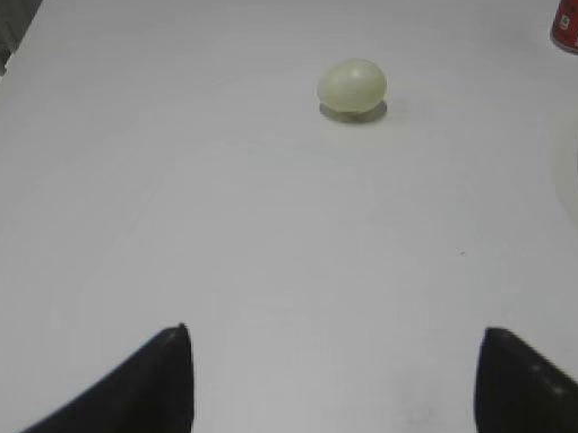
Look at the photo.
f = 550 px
<question>Please work out how wide the small pale egg is.</question>
<answer>~2.2 inches</answer>
<question>Depth of the small pale egg from the viewer?</question>
<answer>~17.9 inches</answer>
